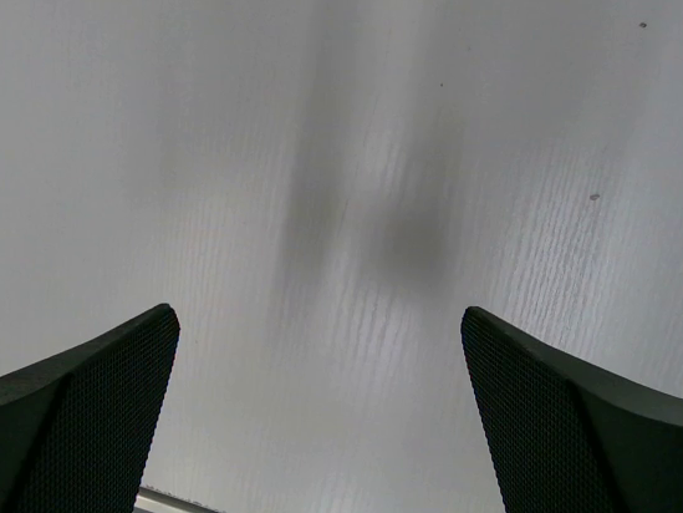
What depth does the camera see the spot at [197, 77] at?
24.2 centimetres
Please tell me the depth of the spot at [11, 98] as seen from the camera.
26.4 centimetres
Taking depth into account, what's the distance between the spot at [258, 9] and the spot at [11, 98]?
15.1 centimetres
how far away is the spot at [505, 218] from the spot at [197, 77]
16.6 centimetres
